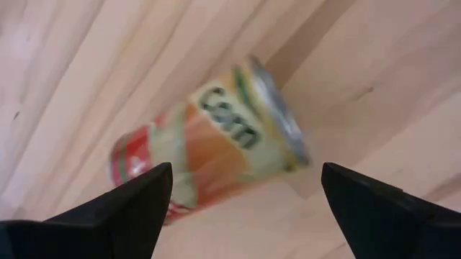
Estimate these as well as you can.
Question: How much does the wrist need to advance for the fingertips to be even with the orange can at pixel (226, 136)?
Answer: 7 mm

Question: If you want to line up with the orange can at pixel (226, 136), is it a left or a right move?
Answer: left

